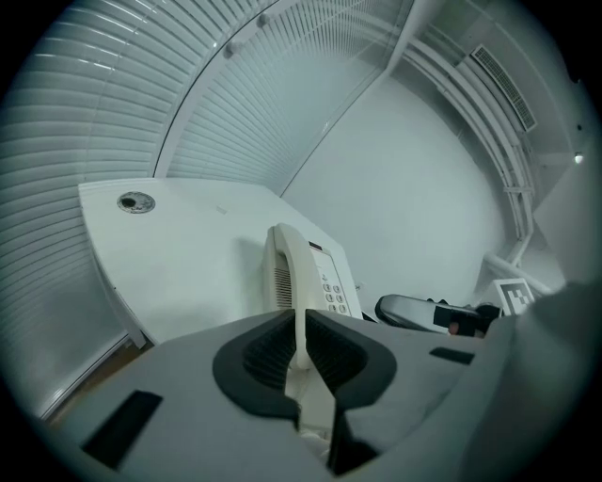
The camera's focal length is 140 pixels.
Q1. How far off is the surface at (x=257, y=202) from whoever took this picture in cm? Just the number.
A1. 50.7

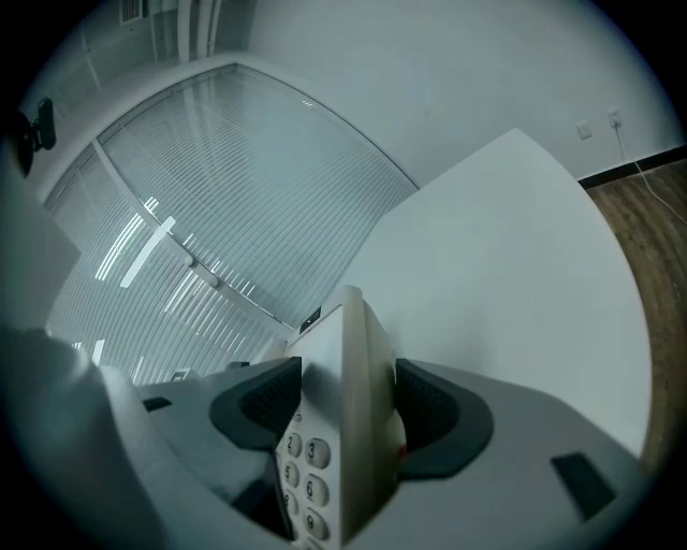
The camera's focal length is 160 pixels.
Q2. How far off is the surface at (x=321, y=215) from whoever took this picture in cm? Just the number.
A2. 61.7

